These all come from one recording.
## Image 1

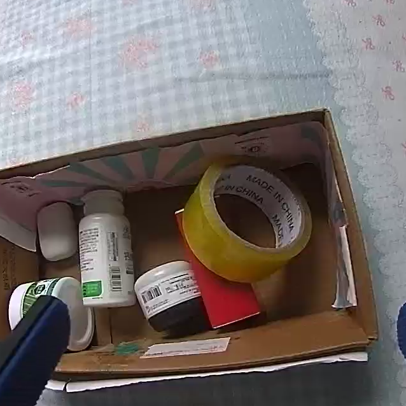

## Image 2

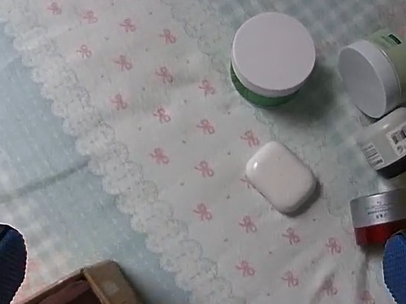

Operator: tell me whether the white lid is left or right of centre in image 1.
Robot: left
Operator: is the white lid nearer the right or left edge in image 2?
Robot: right
